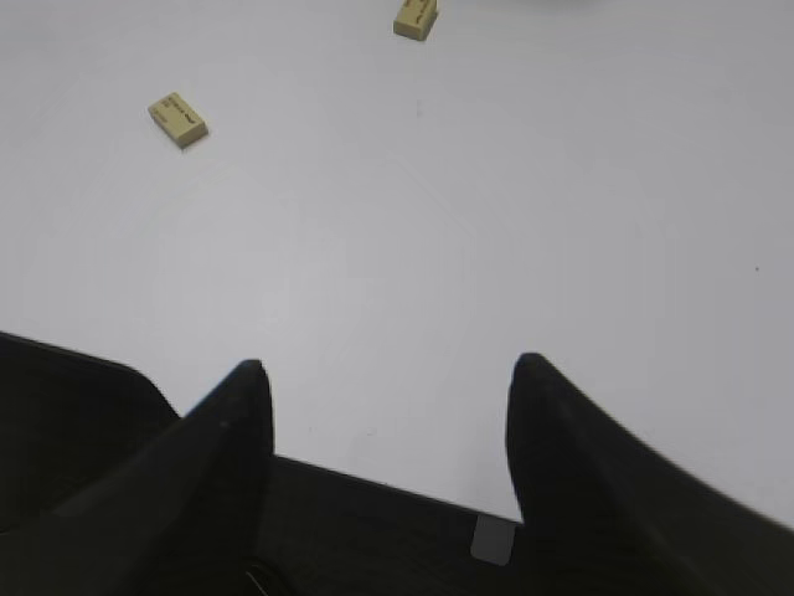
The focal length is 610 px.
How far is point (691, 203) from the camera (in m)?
0.377
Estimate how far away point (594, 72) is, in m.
0.419
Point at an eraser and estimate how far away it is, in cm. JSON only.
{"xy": [182, 124], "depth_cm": 37.7}
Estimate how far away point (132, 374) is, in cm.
32.8
